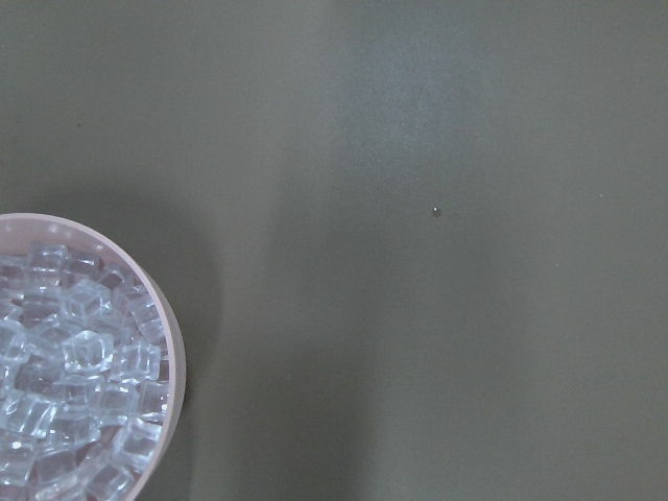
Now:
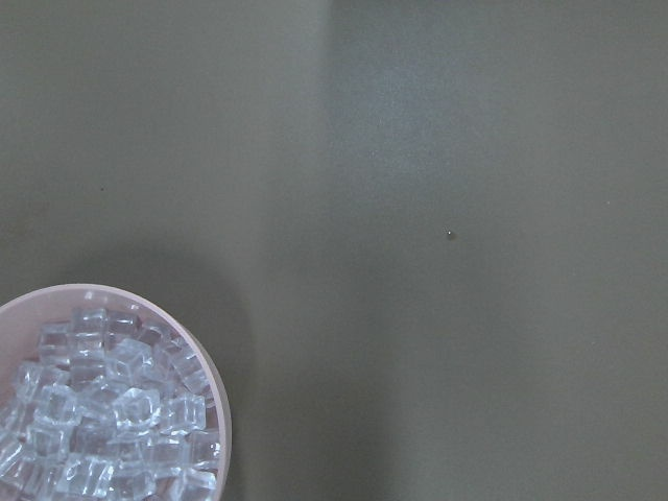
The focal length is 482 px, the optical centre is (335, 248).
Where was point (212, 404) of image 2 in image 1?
[167, 355]
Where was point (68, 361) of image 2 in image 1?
[22, 296]
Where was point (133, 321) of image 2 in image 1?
[94, 263]
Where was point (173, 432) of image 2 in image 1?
[124, 380]
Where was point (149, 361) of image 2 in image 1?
[107, 305]
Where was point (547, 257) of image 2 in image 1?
[531, 244]
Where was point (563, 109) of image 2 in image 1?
[566, 94]
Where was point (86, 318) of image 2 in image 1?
[45, 254]
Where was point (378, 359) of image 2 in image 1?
[346, 330]
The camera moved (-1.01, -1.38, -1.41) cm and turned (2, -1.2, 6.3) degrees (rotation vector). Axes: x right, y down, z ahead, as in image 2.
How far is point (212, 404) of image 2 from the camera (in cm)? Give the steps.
Same point in image 1: (167, 355)
Lens distortion: small
Corrected for the turn = (167, 355) rotated by (-2, 1.2, -6.3) degrees = (190, 389)
Shift in x = 190 - 212 = -22 px
Pixels from centre = 190 - 335 = -145 px
Depth = (focal length * move right - pixels from centre * move ahead) / shift = (482 * (-1.01) - (-145) * (-1.41)) / (-22) = (-486.82 - 204.45) / (-22) = -691.27 / (-22) = 31.4 cm
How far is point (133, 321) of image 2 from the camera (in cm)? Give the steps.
Same point in image 1: (94, 263)
Lens distortion: small
Corrected for the turn = (94, 263) rotated by (-2, 1.2, -6.3) degrees = (110, 305)
Shift in x = 110 - 133 = -23 px
Pixels from centre = 110 - 335 = -225 px
Depth = (focal length * move right - pixels from centre * move ahead) / shift = (482 * (-1.01) - (-225) * (-1.41)) / (-23) = (-486.82 - 317.25) / (-23) = -804.07 / (-23) = 35.0 cm
